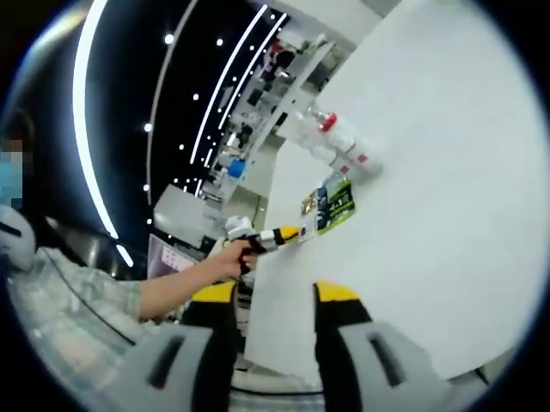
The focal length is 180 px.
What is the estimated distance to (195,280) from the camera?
0.355 meters

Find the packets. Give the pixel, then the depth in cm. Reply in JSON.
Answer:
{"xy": [331, 204], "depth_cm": 39.1}

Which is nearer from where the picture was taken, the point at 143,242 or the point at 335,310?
the point at 335,310

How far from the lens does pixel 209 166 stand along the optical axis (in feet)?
17.351

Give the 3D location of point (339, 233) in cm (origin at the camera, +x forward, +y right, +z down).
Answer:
(33.3, 12.6, 5.6)

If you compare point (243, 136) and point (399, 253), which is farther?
point (243, 136)

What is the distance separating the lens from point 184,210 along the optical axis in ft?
14.120

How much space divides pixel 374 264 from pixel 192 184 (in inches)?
219.61

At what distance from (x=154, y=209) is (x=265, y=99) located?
4.467 metres

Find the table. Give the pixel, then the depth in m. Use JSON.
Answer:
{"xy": [430, 215], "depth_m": 0.169}

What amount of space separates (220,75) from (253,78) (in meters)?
1.146

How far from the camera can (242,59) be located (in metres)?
4.248

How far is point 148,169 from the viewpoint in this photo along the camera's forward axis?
3.052m

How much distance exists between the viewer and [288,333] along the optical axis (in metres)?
0.315

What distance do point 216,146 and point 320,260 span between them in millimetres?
5940

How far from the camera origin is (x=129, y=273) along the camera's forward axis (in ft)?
10.510

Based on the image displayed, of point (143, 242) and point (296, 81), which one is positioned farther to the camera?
point (143, 242)

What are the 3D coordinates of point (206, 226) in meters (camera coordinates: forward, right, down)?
(4.360, -1.754, 0.562)

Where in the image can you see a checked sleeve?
[112, 300]

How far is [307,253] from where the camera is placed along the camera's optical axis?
0.402 metres
